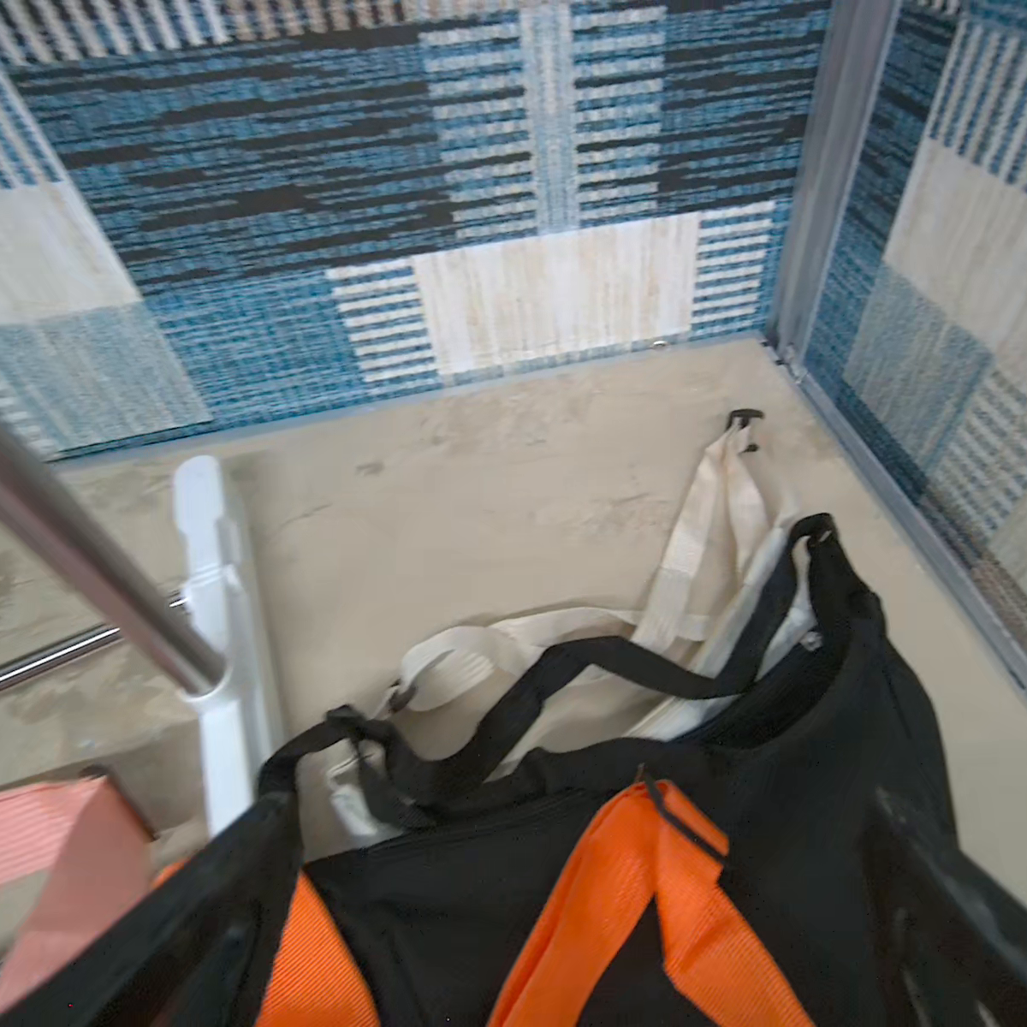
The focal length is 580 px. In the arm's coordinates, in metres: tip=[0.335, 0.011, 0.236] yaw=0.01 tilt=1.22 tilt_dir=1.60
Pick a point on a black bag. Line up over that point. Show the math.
Black bag: pixel (790, 801)
Going straight down, the gripper lands at: (601, 991)
Gap right in the image ≈ 0.092 m
Gap up in the image ≈ 0.068 m
Image right, in the arm's axes = (cos(yaw), sin(yaw)) = (cos(0.01), sin(0.01)) = (1.000, 0.010)
Image up, in the arm's axes = (-sin(yaw), cos(yaw)) = (-0.010, 1.000)
Move = gap right × image right + gap up × image up = 0.092 × (1.000, 0.010) + 0.068 × (-0.010, 1.000) = (0.091, 0.069) m
Target = tip + move = (0.335, 0.011) + (0.091, 0.069) = (0.426, 0.080) m
Distance to move = √(0.091² + 0.069²) = 0.114 m
Lined up to begin with (within 0.02 m)? 0.114 ≥ 0.02, so no
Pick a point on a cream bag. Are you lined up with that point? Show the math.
Cream bag: pixel (686, 552)
Going straight down, the gripper lands at: (601, 991)
Gap right in the image ≈ 0.064 m
Gap up in the image ≈ 0.234 m
Image right, in the arm's axes = (cos(yaw), sin(yaw)) = (cos(0.01), sin(0.01)) = (1.000, 0.010)
Image up, in the arm's axes = (-sin(yaw), cos(yaw)) = (-0.010, 1.000)
Move = gap right × image right + gap up × image up = 0.064 × (1.000, 0.010) + 0.234 × (-0.010, 1.000) = (0.062, 0.235) m
Target = tip + move = (0.335, 0.011) + (0.062, 0.235) = (0.397, 0.246) m
Distance to move = √(0.062² + 0.235²) = 0.243 m
Lined up (within 0.02 m)? 0.243 ≥ 0.02, so no
